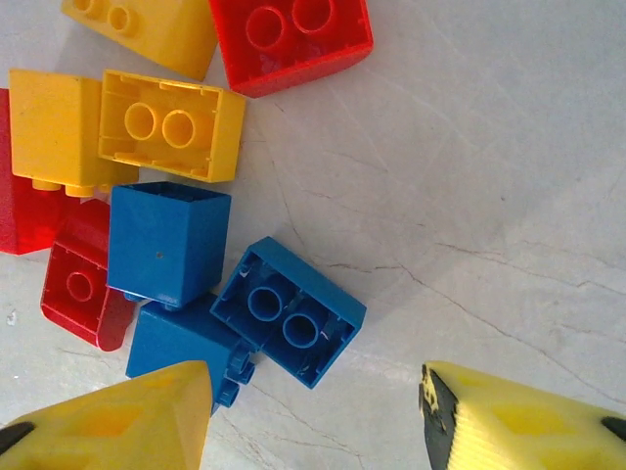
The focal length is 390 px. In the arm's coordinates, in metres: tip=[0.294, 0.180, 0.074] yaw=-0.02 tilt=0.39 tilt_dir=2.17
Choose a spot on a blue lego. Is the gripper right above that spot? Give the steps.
Blue lego: pixel (170, 338)
Spot straight below the gripper: (341, 320)
Error right in the picture ~ -0.062 m
Error up in the picture ~ -0.008 m
Picture right, in the arm's axes = (cos(yaw), sin(yaw)) = (cos(-0.02), sin(-0.02)) = (1.000, -0.020)
Picture up, in the arm's axes = (-sin(yaw), cos(yaw)) = (0.020, 1.000)
Move = error right * picture right + error up * picture up = -0.062 * (1.000, -0.020) + (-0.008) * (0.020, 1.000) = (-0.062, -0.007) m
Goal = tip + move = (0.294, 0.180) + (-0.062, -0.007) = (0.232, 0.173) m
Distance to move = sqrt((-0.062)**2 + (-0.007)**2) = 0.062 m
Lined up (within 0.02 m)? 0.062 >= 0.02, so no
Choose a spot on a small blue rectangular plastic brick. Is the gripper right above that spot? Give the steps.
Small blue rectangular plastic brick: pixel (288, 310)
Spot straight below the gripper: (341, 320)
Error right in the picture ~ -0.021 m
Error up in the picture ~ 0.001 m
Picture right, in the arm's axes = (cos(yaw), sin(yaw)) = (cos(-0.02), sin(-0.02)) = (1.000, -0.020)
Picture up, in the arm's axes = (-sin(yaw), cos(yaw)) = (0.020, 1.000)
Move = error right * picture right + error up * picture up = -0.021 * (1.000, -0.020) + 0.001 * (0.020, 1.000) = (-0.021, 0.001) m
Goal = tip + move = (0.294, 0.180) + (-0.021, 0.001) = (0.273, 0.181) m
Distance to move = sqrt((-0.021)**2 + 0.001**2) = 0.021 m
Lined up (within 0.02 m)? 0.021 >= 0.02, so no
